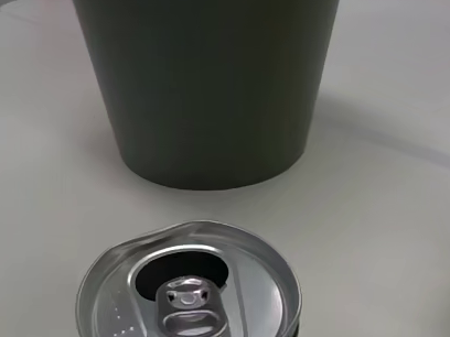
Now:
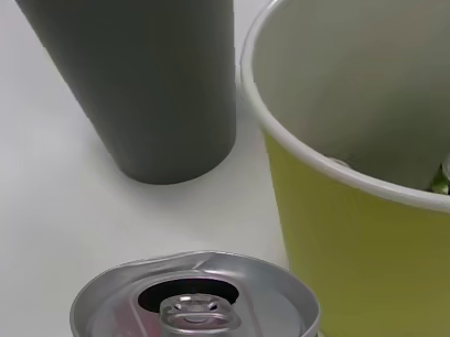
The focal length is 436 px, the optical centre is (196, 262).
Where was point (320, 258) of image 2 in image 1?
out of view
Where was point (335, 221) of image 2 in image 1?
out of view
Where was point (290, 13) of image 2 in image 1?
out of view
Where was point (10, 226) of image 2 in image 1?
out of view
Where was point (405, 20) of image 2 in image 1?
out of view
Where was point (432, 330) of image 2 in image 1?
out of view
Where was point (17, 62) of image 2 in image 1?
out of view
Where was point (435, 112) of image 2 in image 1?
out of view
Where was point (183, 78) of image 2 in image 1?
out of view
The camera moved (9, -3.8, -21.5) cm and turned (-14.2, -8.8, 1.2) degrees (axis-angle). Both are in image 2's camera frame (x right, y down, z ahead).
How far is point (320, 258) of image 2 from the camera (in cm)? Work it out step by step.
Match in image 1: out of view, so can't triangulate
Estimated depth ≈ 25.7 cm
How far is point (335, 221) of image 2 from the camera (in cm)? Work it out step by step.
Match in image 1: out of view, so can't triangulate
Estimated depth ≈ 21.0 cm
